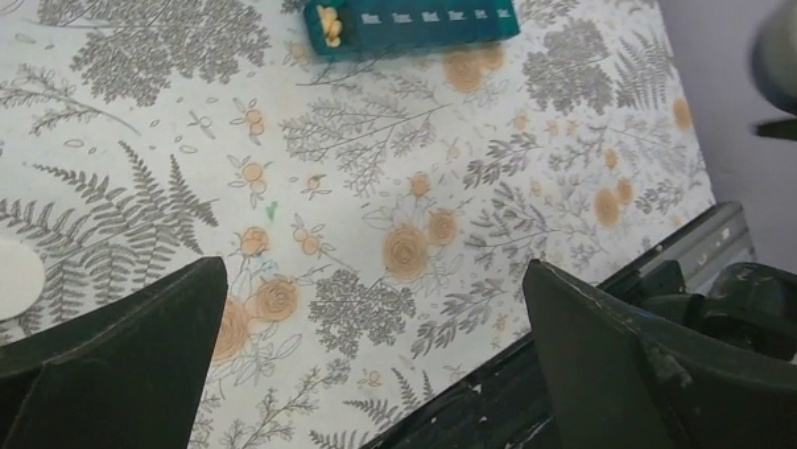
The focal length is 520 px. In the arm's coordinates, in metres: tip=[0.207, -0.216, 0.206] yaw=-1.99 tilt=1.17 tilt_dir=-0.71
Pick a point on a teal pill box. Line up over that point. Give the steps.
Teal pill box: at (409, 21)
Where the gripper would land: (195, 294)
Gap right in the picture ≈ 0.130 m
Gap up in the picture ≈ 0.204 m
Picture right, in the arm's axes = (cos(yaw), sin(yaw)) = (cos(-1.99), sin(-1.99)) = (-0.407, -0.913)
Picture up, in the arm's axes = (-sin(yaw), cos(yaw)) = (0.913, -0.407)
Move = gap right × picture right + gap up × picture up = 0.130 × (-0.407, -0.913) + 0.204 × (0.913, -0.407) = (0.133, -0.202) m
Goal = tip + move = (0.207, -0.216) + (0.133, -0.202) = (0.340, -0.418) m
Distance to move = √(0.133² + (-0.202)²) = 0.242 m
Lined up before the move (within 0.02 m)? 0.242 ≥ 0.02, so no
